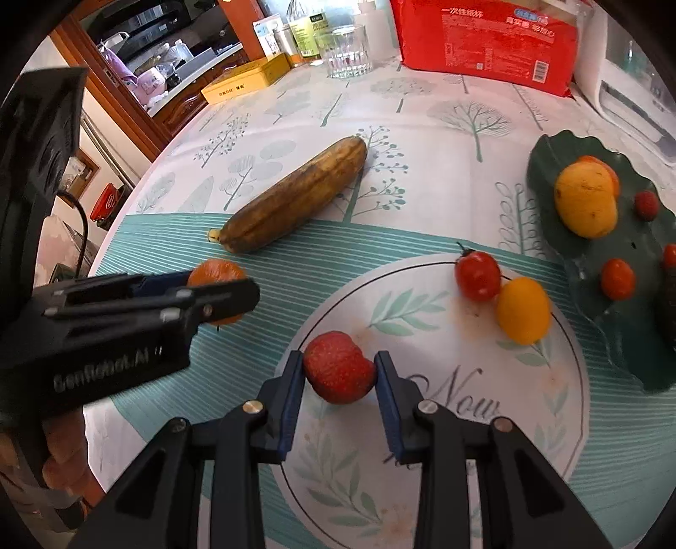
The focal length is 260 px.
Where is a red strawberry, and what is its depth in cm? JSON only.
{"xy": [338, 368], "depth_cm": 10.1}
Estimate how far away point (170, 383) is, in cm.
16.8
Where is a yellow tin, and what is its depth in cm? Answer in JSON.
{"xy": [249, 80], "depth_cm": 35.7}
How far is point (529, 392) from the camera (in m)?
0.109
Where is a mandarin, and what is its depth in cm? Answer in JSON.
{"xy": [215, 273], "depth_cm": 13.6}
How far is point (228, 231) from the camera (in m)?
0.175
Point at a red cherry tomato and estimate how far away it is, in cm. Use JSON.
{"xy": [477, 275], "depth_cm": 12.4}
